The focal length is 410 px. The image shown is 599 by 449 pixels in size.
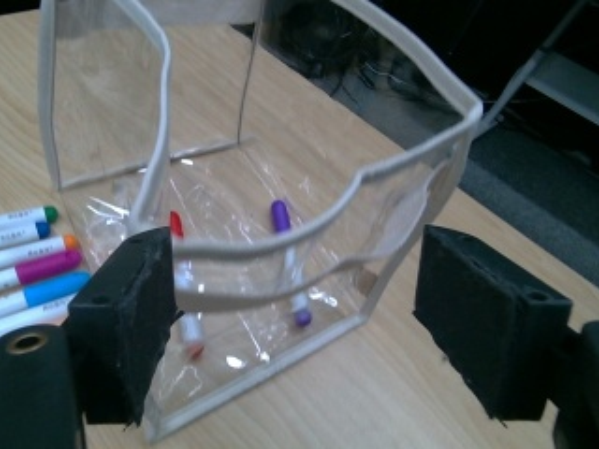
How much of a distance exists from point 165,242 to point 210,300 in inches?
3.31

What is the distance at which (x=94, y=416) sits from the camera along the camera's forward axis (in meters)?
0.065

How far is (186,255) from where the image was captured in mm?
112

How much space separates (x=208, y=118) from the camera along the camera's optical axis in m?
0.480

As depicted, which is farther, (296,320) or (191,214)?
(191,214)

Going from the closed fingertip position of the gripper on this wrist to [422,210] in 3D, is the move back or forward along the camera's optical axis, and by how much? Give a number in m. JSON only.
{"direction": "forward", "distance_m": 0.108}

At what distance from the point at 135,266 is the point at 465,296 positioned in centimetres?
6.2

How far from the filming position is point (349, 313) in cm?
36.6

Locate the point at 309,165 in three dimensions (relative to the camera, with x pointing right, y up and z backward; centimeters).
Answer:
(1.1, 6.9, -47.8)

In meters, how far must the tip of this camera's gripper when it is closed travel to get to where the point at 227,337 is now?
0.231

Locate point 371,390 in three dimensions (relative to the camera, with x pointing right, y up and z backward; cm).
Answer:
(5.7, -13.2, -33.0)

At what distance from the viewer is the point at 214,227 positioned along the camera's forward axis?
15.15 inches

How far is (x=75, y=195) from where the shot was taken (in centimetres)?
36.0

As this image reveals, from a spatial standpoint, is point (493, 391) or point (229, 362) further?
point (229, 362)

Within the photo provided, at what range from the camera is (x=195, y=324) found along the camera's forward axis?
31.8 centimetres

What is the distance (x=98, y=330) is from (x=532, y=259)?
0.514m

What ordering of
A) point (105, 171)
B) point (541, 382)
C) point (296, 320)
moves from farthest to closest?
1. point (105, 171)
2. point (296, 320)
3. point (541, 382)

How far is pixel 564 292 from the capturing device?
463 mm

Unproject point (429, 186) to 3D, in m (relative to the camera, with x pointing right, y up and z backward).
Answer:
(0.069, 0.021, -0.226)

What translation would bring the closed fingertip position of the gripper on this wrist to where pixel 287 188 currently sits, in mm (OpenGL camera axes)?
(-12, 46, -332)

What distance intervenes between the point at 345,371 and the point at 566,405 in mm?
282

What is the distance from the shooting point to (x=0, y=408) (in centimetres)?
4.6

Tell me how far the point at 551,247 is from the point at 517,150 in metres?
0.552

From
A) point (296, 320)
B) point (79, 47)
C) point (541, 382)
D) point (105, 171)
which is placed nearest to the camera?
point (541, 382)

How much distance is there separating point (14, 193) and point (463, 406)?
0.429 meters

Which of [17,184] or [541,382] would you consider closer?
[541,382]

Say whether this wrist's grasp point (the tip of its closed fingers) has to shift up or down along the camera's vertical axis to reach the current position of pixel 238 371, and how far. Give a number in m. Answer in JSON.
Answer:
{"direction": "down", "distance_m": 0.106}
